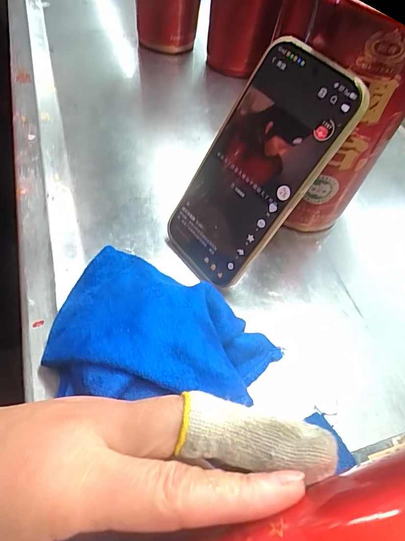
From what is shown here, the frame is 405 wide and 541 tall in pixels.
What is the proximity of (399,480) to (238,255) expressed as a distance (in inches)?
6.58

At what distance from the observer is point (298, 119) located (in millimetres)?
226

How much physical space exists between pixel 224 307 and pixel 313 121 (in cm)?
12.6

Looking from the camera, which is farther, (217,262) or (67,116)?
(67,116)

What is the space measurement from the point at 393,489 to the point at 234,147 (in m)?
0.21

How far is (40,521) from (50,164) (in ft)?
0.98

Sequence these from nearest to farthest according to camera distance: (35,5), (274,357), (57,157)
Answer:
1. (274,357)
2. (57,157)
3. (35,5)

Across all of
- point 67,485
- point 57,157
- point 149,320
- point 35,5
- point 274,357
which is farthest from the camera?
point 35,5

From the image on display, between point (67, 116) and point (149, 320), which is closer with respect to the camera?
point (149, 320)

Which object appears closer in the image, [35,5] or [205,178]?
[205,178]

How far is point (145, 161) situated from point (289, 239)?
15.0 cm

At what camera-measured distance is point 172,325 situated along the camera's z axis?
0.718 feet

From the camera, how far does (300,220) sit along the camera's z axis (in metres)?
0.31

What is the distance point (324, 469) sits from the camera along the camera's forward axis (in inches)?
5.61

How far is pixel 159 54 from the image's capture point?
18.01 inches

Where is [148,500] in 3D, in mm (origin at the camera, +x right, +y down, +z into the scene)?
(-17, 73, 122)

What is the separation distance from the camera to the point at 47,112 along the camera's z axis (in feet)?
1.27

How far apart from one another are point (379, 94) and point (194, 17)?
45.2cm

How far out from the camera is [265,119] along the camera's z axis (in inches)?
9.50

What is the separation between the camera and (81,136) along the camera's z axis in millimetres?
375

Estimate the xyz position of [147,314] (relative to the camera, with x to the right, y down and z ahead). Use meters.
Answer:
(-0.031, 0.025, 0.219)

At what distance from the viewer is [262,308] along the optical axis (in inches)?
18.14

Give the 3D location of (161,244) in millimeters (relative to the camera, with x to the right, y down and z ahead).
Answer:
(-33, -21, 309)
